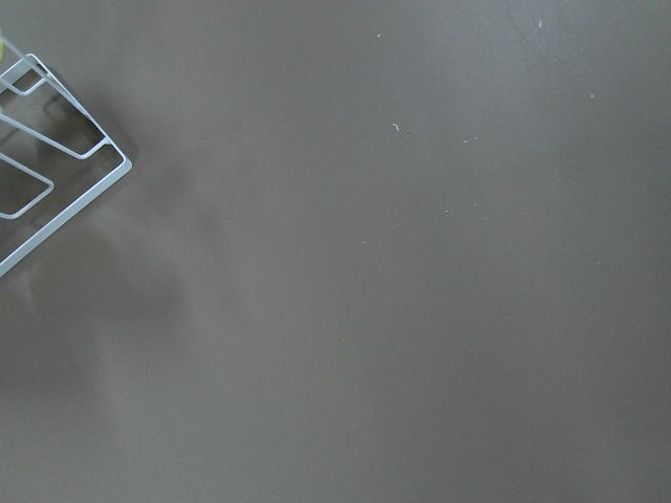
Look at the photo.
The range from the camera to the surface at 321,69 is 42.2 cm.
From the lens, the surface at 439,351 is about 38.8 cm away.
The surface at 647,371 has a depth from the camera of 39.0 cm.
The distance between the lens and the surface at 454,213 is 40.6 cm.
